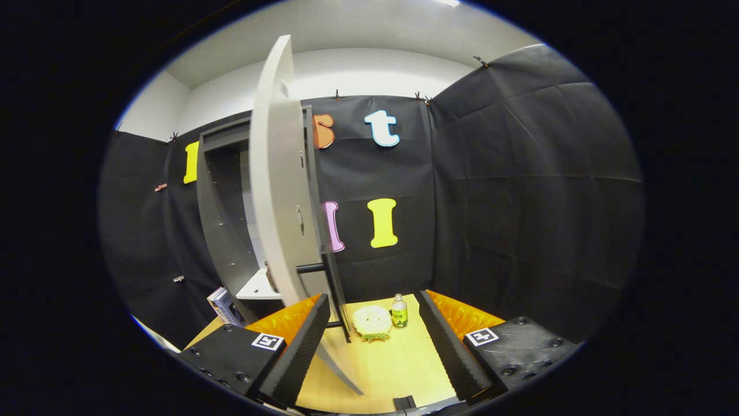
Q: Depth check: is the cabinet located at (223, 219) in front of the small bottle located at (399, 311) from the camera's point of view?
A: Yes
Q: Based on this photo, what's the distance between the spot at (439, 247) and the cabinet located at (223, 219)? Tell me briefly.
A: Looks like 1080 millimeters.
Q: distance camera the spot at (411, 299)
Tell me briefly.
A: It's 924 millimeters away.
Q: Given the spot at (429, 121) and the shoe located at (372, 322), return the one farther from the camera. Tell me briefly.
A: the spot at (429, 121)
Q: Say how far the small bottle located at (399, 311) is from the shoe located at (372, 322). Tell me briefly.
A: ~135 millimeters
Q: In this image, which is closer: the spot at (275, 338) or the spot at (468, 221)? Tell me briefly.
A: The spot at (275, 338), I think.
